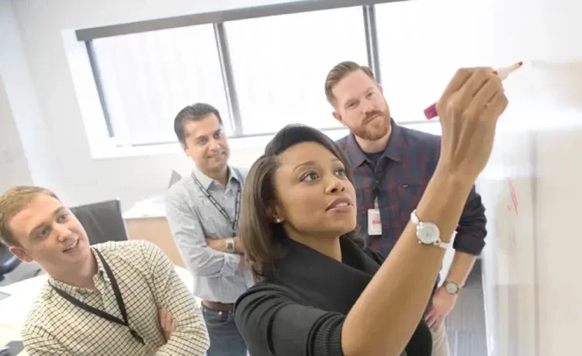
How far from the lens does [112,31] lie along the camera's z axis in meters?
4.07

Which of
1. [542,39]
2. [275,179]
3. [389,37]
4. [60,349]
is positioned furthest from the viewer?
[389,37]

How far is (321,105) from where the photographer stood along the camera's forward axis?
3.96m

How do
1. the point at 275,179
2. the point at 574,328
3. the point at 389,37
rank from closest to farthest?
the point at 574,328 < the point at 275,179 < the point at 389,37

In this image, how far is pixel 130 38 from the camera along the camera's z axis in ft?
13.6

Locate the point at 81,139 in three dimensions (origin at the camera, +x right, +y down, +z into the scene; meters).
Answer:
(-1.79, -0.33, 4.23)

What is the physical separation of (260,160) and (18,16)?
3772 millimetres

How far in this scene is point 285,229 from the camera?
1.11 meters

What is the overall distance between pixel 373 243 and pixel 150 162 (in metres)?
2.90

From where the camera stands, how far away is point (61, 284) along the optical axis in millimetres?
1473

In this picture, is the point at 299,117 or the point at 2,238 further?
the point at 299,117

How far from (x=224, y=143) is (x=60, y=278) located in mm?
892

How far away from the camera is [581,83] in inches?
22.0

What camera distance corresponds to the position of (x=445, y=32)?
3475 millimetres

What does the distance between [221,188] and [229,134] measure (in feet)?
7.07

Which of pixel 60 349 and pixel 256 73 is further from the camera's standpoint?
pixel 256 73

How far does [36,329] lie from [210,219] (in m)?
0.80

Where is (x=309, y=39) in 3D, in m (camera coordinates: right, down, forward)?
(0.14, -1.06, 3.79)

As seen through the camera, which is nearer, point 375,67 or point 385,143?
point 385,143

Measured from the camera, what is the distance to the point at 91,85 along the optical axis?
4312 mm

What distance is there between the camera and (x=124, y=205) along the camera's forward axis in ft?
14.1

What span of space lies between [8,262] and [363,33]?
3082 mm

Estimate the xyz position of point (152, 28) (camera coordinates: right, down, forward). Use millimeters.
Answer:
(-1116, -1207, 3977)
